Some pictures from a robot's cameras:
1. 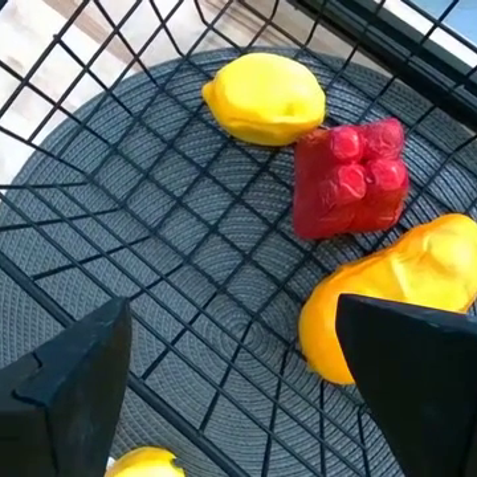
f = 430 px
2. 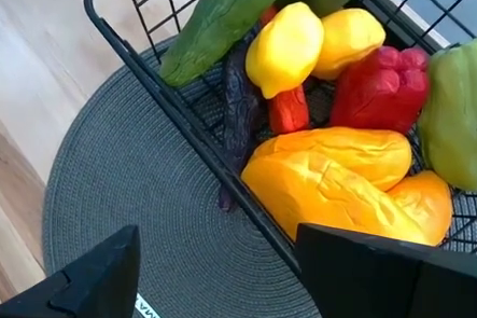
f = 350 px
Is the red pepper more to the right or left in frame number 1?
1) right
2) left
1) right
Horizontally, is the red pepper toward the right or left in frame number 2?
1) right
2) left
1) right
